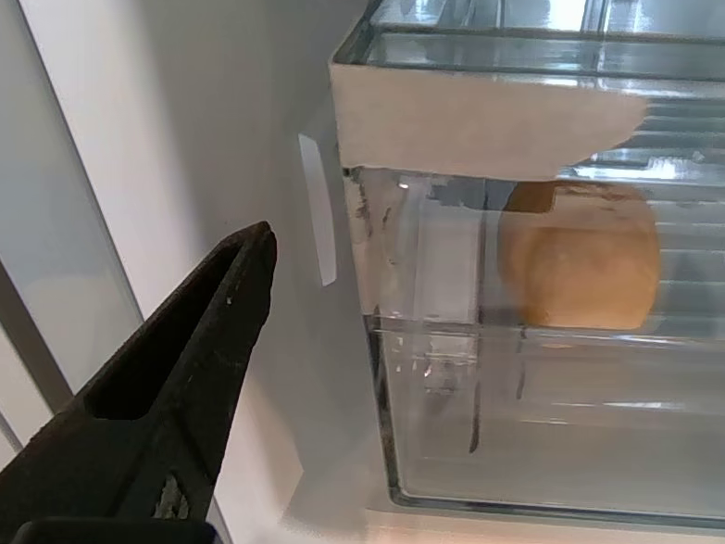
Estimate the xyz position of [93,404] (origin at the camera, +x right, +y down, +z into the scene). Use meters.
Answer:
(-0.035, 0.018, 0.087)

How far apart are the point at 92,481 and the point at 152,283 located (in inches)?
4.65

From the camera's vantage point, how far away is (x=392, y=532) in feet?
0.77

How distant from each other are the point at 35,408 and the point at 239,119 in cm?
17.0

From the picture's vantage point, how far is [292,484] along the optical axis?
248 millimetres

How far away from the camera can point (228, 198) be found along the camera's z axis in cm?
17.5

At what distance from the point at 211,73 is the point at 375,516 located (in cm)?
17.2

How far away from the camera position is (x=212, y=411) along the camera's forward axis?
98 millimetres

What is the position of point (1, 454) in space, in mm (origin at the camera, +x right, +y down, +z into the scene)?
(-157, 81, 293)

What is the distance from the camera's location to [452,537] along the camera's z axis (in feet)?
0.75

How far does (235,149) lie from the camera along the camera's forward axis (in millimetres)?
171

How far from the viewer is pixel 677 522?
22.1 centimetres

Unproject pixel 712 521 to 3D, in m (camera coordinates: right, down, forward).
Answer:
(0.139, 0.100, 0.221)

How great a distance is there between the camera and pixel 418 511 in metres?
0.24

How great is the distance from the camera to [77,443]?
80 millimetres
